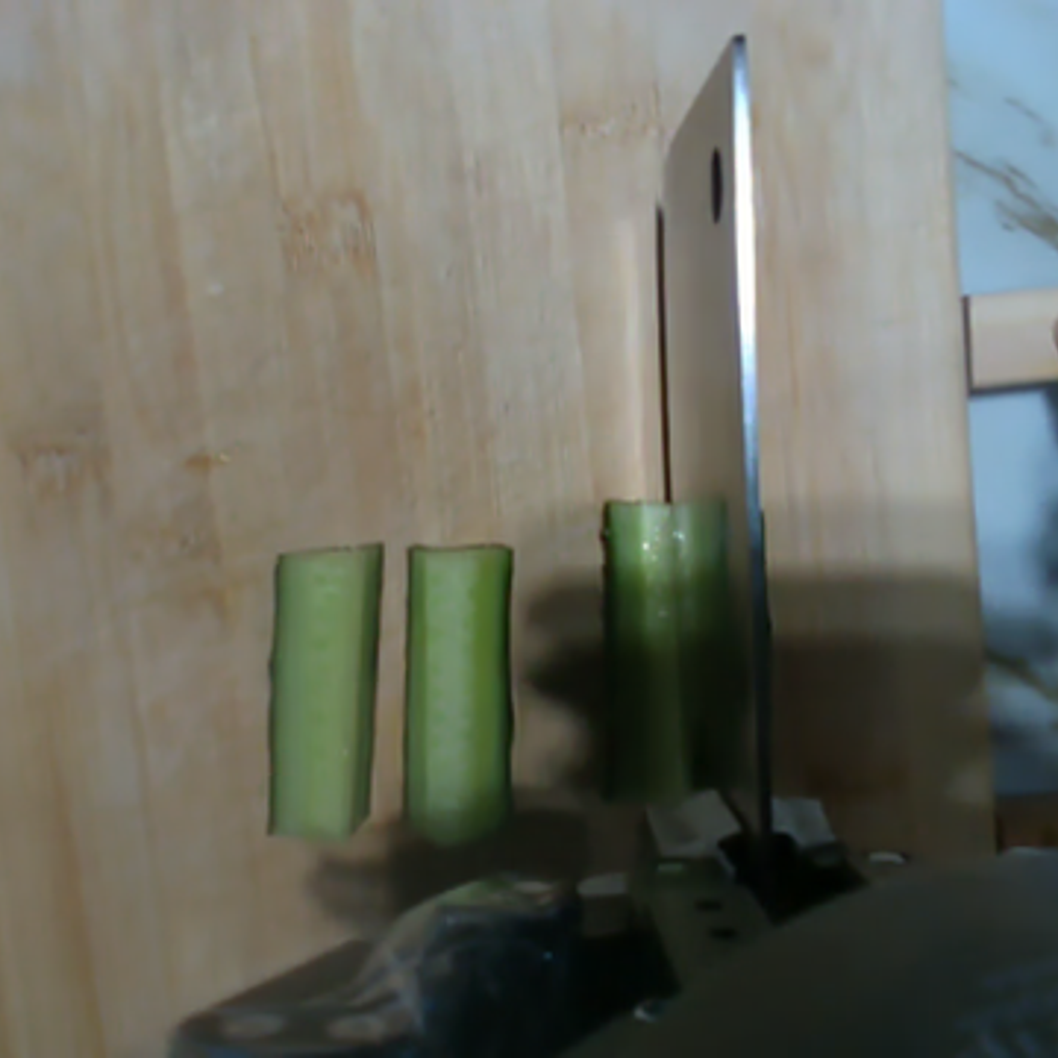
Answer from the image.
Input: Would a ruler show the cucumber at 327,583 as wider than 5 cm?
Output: no
